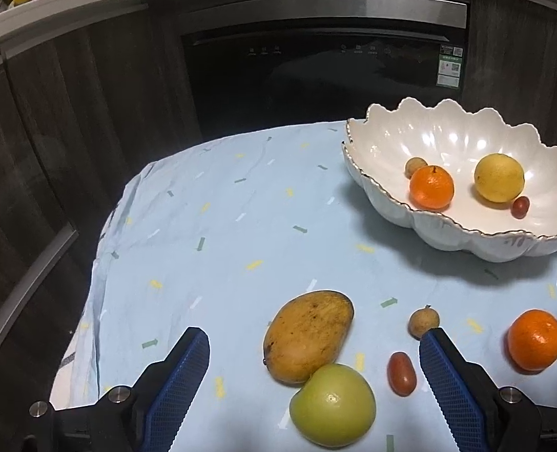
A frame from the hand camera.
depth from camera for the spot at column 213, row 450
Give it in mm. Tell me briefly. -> Estimated at 156 millimeters.
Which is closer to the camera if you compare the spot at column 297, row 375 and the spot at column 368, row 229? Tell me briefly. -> Should be the spot at column 297, row 375.
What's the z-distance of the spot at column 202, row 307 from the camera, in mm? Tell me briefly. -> I'd estimate 245 millimeters.
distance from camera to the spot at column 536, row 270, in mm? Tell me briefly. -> It's roughly 219 millimeters from the lens.
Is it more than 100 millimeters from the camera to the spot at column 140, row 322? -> Yes.
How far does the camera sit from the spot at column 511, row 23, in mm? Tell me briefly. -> 356 millimeters.
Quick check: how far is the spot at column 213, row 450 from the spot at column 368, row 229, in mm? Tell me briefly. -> Looks like 232 millimeters.
